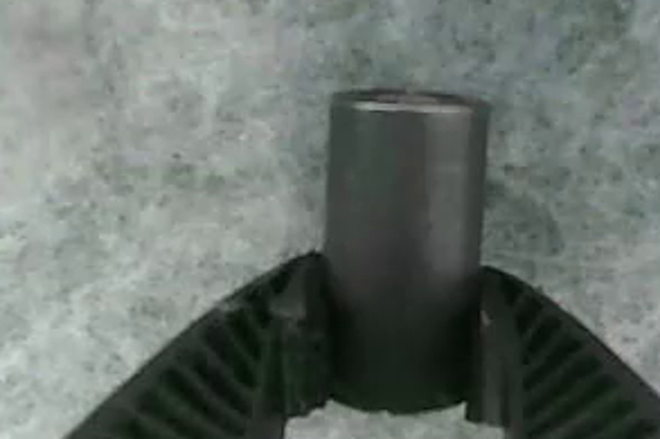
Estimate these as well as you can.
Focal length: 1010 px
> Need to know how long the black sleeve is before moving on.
~3.7 cm.
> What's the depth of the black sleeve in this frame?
~11.4 cm.
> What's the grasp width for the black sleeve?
~1.8 cm.
